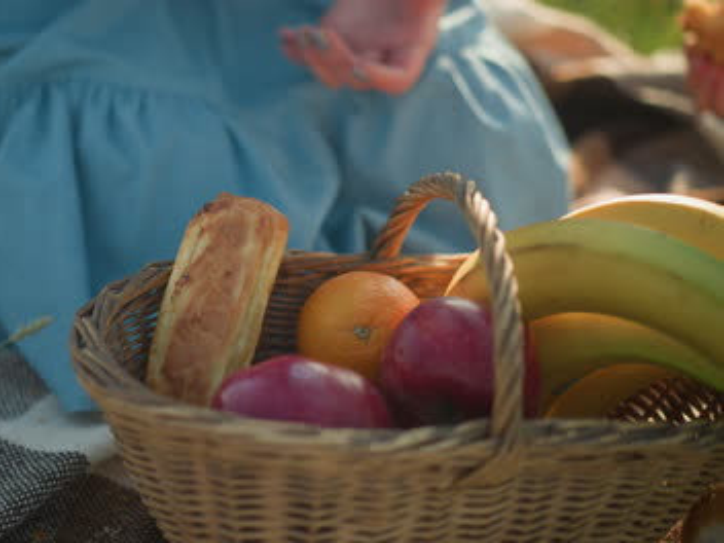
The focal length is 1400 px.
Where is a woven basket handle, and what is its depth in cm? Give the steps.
Pixel: (498, 305)
Endpoints: (441, 173), (511, 474)
Size in pixels = √((511 − 441)² + (474 − 173)²) = 309 px
Real size ≈ 15.2 cm
Depth = focal length × real size / size in pixels = 1400 × 15.2 / 309 = 68.9 cm
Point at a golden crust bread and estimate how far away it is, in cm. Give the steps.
Pixel: (216, 297)
Endpoints: (175, 397), (254, 200)
Size in pixels = √((254 − 175)² + (397 − 200)²) = 212 px
Real size ≈ 12.3 cm
Depth = focal length × real size / size in pixels = 1400 × 12.3 / 212 = 81.2 cm
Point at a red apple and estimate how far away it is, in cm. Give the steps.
Pixel: (303, 393)
Endpoints: (221, 385), (387, 406)
Size in pixels = √((387 − 221)² + (406 − 385)²) = 167 px
Real size ≈ 8.5 cm
Depth = focal length × real size / size in pixels = 1400 × 8.5 / 167 = 71.3 cm
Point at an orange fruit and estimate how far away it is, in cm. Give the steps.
Pixel: (352, 319)
Endpoints: (301, 352), (406, 286)
Size in pixels = √((406 − 301)² + (352 − 286)²) = 124 px
Real size ≈ 7.2 cm
Depth = focal length × real size / size in pixels = 1400 × 7.2 / 124 = 81.3 cm
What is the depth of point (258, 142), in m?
1.09
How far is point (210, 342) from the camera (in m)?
0.80
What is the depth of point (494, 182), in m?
1.17
